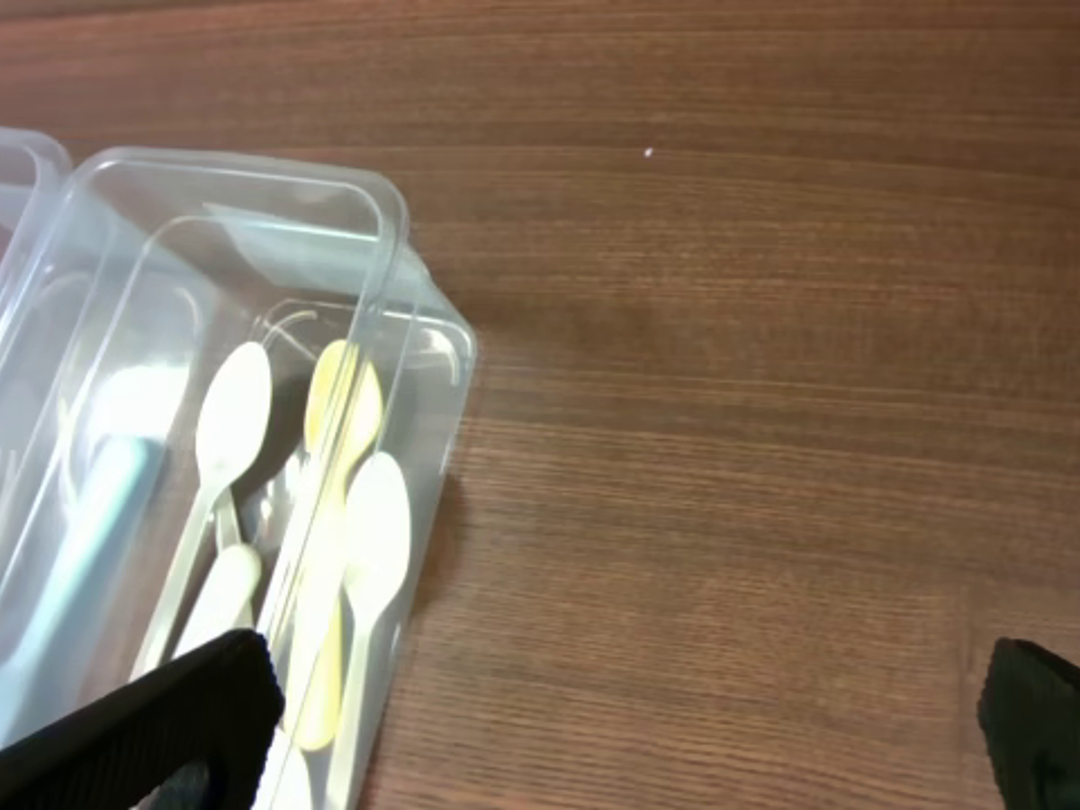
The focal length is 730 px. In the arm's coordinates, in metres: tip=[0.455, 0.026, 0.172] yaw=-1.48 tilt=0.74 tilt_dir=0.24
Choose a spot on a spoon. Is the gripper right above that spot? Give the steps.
Spoon: at (241, 385)
Where the gripper would land: (696, 642)
Gap right in the image ≈ -0.187 m
Gap up in the image ≈ 0.100 m
Image right, in the arm's axes = (cos(yaw), sin(yaw)) = (cos(-1.48), sin(-1.48)) = (0.091, -0.996)
Image up, in the arm's axes = (-sin(yaw), cos(yaw)) = (0.996, 0.091)
Move = gap right × image right + gap up × image up = -0.187 × (0.091, -0.996) + 0.100 × (0.996, 0.091) = (0.083, 0.195) m
New position = tip + move = (0.455, 0.026) + (0.083, 0.195) = (0.538, 0.221) m
Length of the move = √(0.083² + 0.195²) = 0.212 m
Lined up (within 0.02 m)? 0.212 ≥ 0.02, so no
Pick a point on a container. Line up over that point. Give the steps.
Container: at (187, 255)
Where the gripper would land: (696, 642)
Gap right in the image ≈ -0.200 m
Gap up in the image ≈ 0.148 m
Image right, in the arm's axes = (cos(yaw), sin(yaw)) = (cos(-1.48), sin(-1.48)) = (0.091, -0.996)
Image up, in the arm's axes = (-sin(yaw), cos(yaw)) = (0.996, 0.091)
Move = gap right × image right + gap up × image up = -0.200 × (0.091, -0.996) + 0.148 × (0.996, 0.091) = (0.129, 0.213) m
New position = tip + move = (0.455, 0.026) + (0.129, 0.213) = (0.584, 0.239) m
Length of the move = √(0.129² + 0.213²) = 0.249 m
Lined up before moving (within 0.02 m)? 0.249 ≥ 0.02, so no
